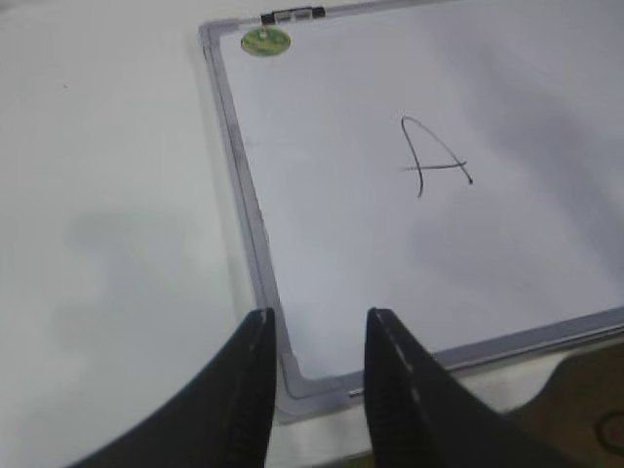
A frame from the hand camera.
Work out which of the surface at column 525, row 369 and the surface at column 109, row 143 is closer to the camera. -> the surface at column 525, row 369
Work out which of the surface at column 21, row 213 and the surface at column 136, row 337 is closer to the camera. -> the surface at column 136, row 337
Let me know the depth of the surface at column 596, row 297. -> 0.353m
